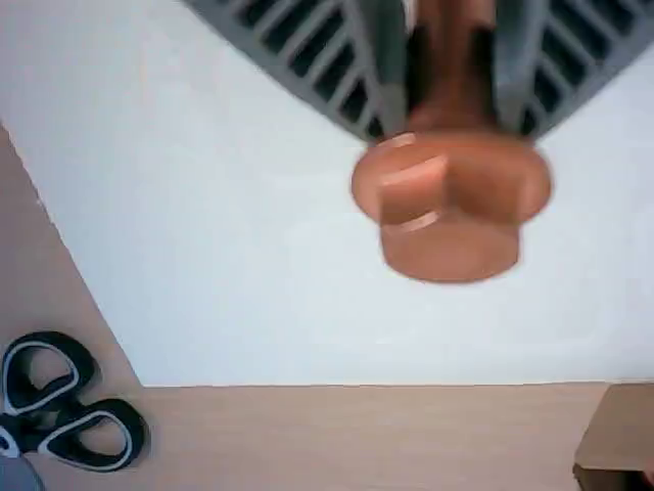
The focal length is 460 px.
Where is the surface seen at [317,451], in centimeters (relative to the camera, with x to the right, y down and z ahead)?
(-0.5, 11.0, 25.0)

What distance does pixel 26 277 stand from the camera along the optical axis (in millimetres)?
253

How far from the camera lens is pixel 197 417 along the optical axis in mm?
243

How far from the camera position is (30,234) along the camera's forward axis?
25.7 cm

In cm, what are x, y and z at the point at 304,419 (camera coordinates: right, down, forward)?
(-1.2, 9.4, 25.2)

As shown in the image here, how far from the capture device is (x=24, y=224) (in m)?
0.26

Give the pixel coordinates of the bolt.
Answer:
(450,204)

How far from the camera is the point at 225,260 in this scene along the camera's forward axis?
0.796 feet

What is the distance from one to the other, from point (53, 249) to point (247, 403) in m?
0.14

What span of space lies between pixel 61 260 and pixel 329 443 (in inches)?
7.04

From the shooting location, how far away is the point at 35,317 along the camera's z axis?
0.24 m

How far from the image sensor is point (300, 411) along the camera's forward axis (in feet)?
0.83

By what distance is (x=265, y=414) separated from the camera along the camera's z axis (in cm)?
25.2
